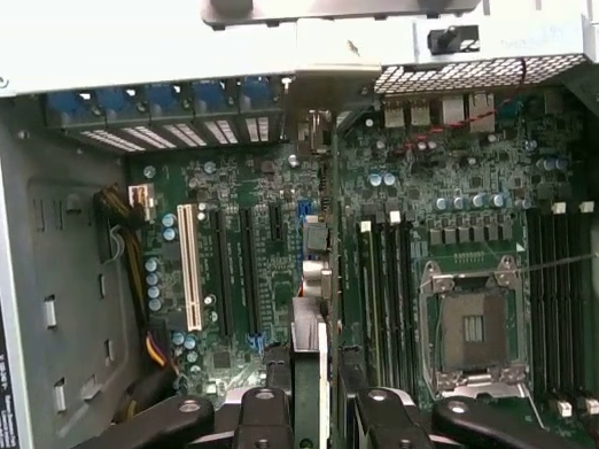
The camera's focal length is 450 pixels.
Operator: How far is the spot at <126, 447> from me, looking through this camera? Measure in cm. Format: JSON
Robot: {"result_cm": 8.3}
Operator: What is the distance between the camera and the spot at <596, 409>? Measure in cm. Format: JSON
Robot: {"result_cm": 32.2}
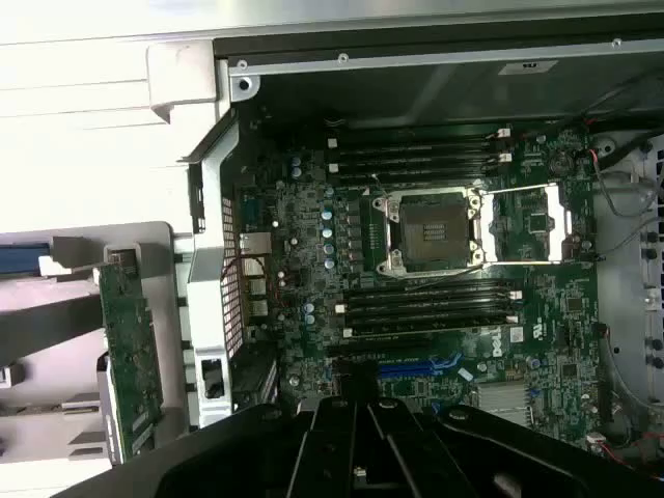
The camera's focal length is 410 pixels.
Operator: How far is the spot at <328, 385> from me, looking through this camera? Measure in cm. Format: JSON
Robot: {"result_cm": 35.8}
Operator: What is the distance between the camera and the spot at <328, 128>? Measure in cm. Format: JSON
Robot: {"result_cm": 34.0}
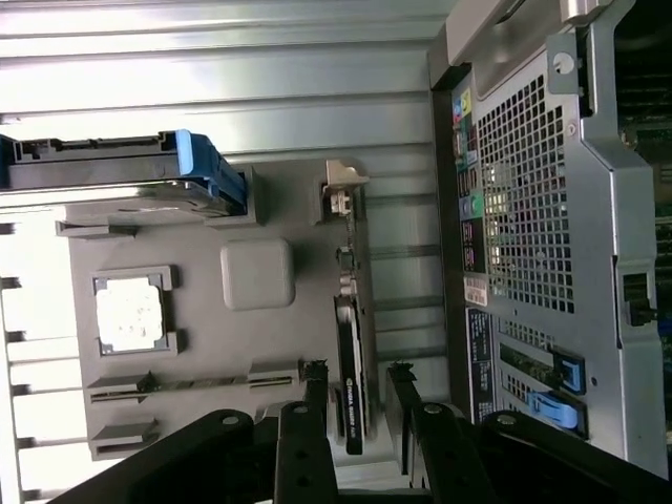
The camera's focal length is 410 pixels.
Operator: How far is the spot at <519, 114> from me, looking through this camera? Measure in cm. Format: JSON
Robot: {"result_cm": 21.5}
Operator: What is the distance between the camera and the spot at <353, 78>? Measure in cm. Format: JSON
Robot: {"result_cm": 31.4}
